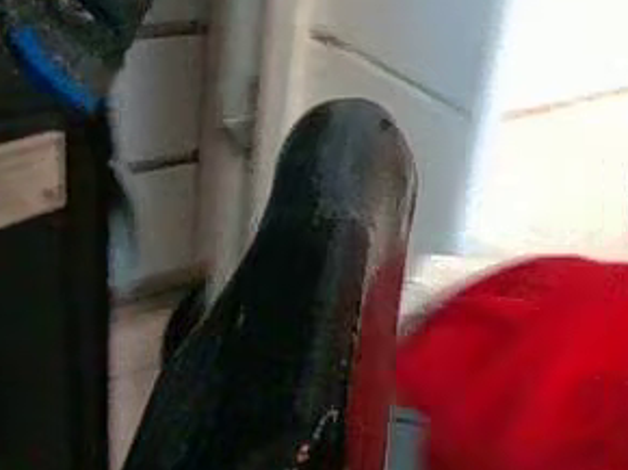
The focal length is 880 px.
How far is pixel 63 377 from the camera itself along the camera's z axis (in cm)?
62.0

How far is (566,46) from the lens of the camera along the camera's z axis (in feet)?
1.173

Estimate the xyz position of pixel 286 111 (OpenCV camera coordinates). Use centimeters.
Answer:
(-1.4, -6.4, 46.1)

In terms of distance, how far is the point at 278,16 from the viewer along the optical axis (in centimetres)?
43.6

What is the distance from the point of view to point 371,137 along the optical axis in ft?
0.307

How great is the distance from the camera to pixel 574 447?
0.632 ft

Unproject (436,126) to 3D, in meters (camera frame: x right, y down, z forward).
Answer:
(0.052, -0.047, 0.375)

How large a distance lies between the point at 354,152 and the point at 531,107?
0.295 metres

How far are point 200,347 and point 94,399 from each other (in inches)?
23.93

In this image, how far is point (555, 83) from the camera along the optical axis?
14.45 inches

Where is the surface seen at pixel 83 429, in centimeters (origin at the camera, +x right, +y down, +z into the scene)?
(-15.4, 13.0, 66.0)

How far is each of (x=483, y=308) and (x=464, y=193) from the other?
144 millimetres

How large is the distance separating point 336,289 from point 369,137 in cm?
2.9

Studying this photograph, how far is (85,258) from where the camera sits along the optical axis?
566mm

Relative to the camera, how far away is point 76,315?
1.945 feet

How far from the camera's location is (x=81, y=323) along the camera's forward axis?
60.0 cm
